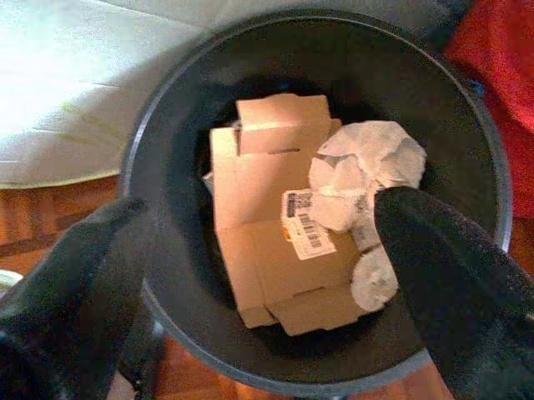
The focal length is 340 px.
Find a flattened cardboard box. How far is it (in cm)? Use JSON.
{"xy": [258, 225], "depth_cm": 41.8}
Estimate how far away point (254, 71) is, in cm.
35.2
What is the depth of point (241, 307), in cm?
34.2
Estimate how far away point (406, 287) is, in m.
0.087
